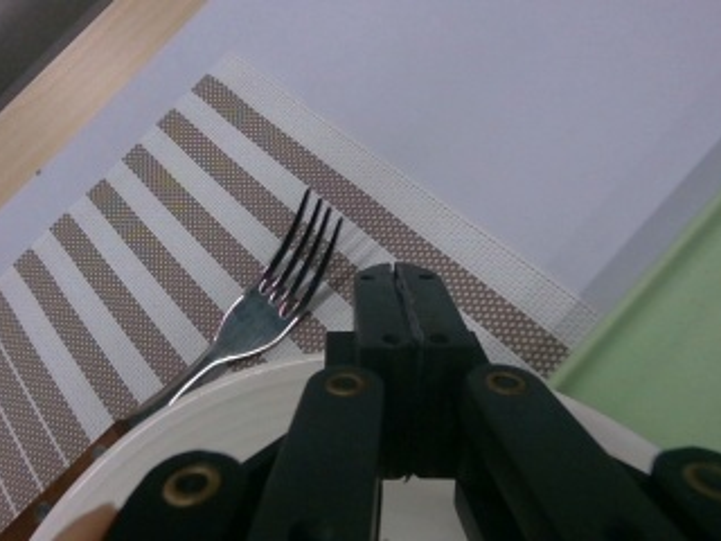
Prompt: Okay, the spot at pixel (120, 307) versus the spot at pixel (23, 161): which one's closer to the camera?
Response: spot at pixel (120, 307)

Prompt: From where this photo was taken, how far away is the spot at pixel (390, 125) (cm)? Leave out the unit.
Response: 21.3

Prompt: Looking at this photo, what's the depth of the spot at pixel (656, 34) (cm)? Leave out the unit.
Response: 19.5

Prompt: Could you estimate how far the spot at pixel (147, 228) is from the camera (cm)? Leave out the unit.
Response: 21.2

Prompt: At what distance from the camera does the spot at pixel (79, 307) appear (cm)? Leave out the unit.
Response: 20.4

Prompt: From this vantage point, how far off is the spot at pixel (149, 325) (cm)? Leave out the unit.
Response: 19.1

